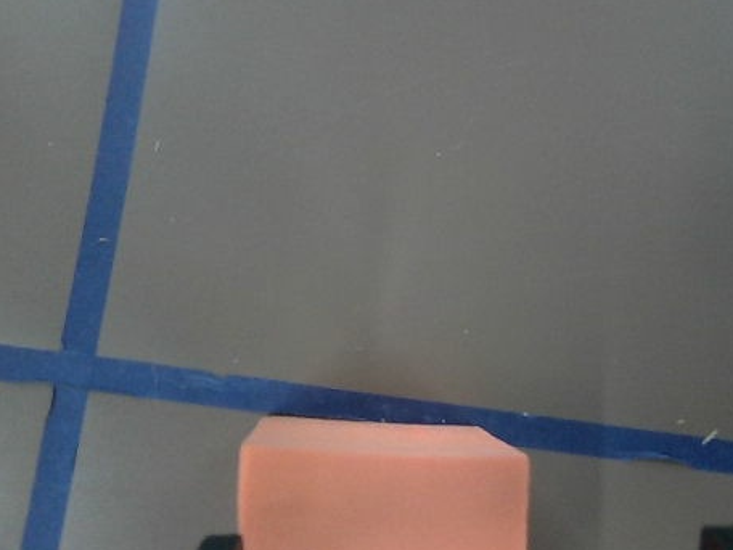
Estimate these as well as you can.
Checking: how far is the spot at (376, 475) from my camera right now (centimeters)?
approximately 15.5 centimeters
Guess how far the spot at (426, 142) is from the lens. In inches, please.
approximately 8.8 inches
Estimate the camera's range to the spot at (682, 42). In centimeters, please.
approximately 23.2 centimeters
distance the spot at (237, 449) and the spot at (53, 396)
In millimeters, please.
approximately 53 millimeters
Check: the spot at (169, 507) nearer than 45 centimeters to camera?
yes
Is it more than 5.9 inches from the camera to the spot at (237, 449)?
yes
